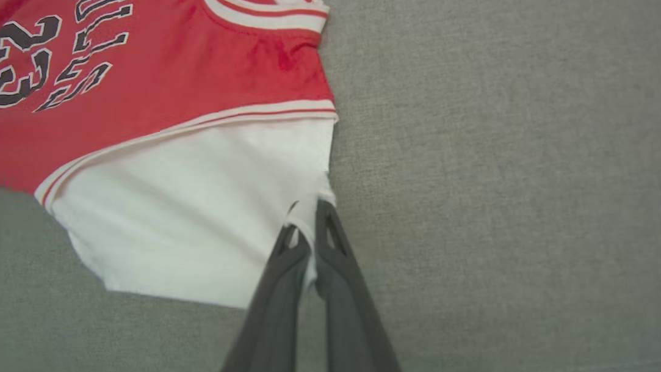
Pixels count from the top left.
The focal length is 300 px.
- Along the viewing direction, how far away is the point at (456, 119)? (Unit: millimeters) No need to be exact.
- approximately 177 millimeters
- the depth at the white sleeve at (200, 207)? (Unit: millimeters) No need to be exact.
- approximately 168 millimeters
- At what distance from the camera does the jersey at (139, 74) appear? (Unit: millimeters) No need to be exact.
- approximately 205 millimeters
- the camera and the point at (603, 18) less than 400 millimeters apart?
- yep
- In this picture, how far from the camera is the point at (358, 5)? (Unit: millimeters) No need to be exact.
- approximately 201 millimeters
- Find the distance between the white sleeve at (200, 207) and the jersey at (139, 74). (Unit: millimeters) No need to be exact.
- approximately 117 millimeters
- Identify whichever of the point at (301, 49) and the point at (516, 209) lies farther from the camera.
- the point at (301, 49)
